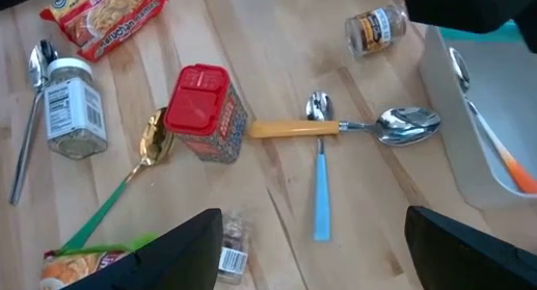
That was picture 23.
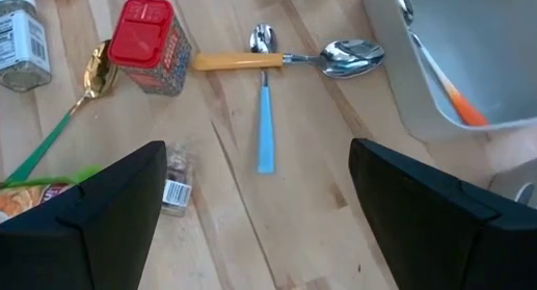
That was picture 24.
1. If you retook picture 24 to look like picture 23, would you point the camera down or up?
up
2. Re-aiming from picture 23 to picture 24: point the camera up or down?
down
